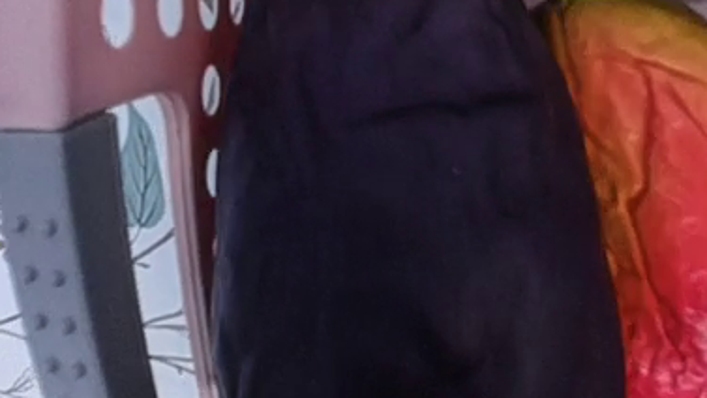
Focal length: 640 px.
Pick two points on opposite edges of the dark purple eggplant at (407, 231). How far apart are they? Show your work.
Actual size ≈ 5.1 cm
Opposite edges: (218, 231), (599, 231)
Size in the image = 599 − 218 = 381 px
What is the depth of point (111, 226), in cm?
6.8
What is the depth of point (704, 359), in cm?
10.5
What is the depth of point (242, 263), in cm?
7.8
